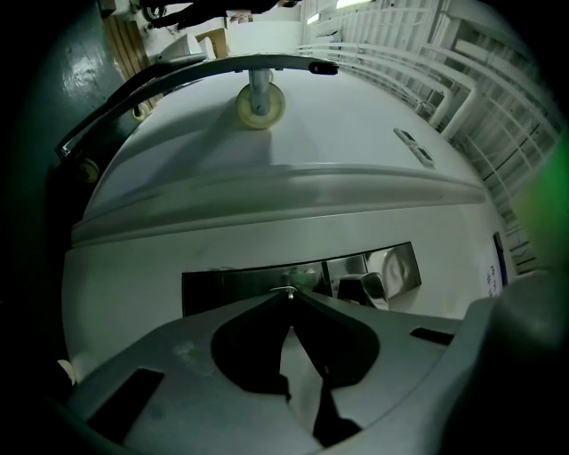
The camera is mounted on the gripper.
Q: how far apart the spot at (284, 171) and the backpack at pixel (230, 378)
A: Not in frame
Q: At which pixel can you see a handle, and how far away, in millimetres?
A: (374, 287), 94 mm
